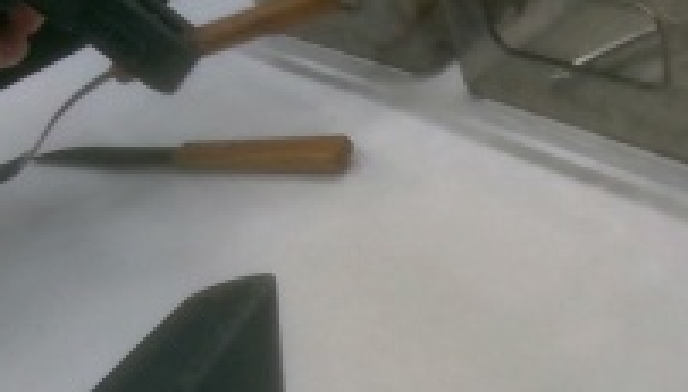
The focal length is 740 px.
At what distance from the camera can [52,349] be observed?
0.30 meters

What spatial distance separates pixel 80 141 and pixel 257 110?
10.7cm

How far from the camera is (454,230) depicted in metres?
0.28

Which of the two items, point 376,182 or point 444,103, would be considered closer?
point 376,182

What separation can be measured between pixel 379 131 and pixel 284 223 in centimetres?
6.7

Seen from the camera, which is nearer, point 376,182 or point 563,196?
point 563,196

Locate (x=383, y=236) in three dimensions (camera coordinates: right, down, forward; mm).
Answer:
(16, 16, 289)

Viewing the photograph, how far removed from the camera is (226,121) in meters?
0.41

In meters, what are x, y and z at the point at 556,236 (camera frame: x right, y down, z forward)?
(0.076, 0.014, 0.256)

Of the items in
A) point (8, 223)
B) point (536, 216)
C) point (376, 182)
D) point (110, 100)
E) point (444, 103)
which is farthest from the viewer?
point (110, 100)

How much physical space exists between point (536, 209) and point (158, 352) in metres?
0.21

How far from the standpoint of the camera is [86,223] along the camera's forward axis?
369mm

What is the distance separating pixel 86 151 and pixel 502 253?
26.0 cm

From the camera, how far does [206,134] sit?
40.3cm

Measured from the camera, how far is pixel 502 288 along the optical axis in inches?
9.66

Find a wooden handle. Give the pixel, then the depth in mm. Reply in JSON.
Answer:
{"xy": [267, 158], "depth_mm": 348}

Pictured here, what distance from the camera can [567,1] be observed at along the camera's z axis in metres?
0.26

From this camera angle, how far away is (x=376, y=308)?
0.26 metres
